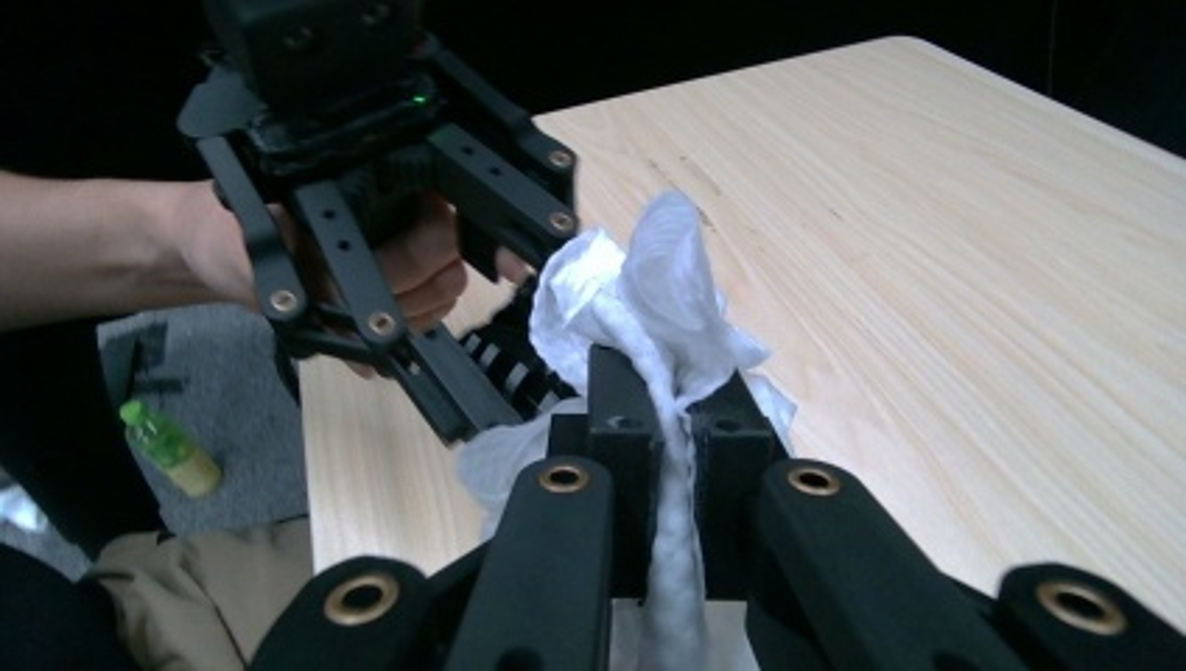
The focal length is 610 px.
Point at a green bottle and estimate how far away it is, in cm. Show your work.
Pixel: (163, 440)
Endpoints: (122, 405), (214, 487)
Size in the image = √((214 − 122)² + (487 − 405)²) = 123 px
Real size ≈ 20.3 cm
Distance from the camera = focal length × real size / size in the image = 610 × 20.3 / 123 = 100.7 cm
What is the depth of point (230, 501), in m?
1.039
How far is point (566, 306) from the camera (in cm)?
10.4
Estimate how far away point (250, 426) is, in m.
1.152
